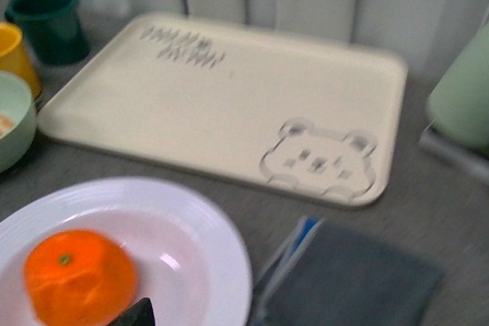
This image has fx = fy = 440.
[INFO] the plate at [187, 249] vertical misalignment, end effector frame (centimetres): down 13.9
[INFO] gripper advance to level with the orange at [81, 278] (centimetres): 15.4
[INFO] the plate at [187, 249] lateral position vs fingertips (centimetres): left 9.3
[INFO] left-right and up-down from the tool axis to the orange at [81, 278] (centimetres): left 14.9; down 11.5
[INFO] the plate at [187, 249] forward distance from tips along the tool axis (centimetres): 22.2
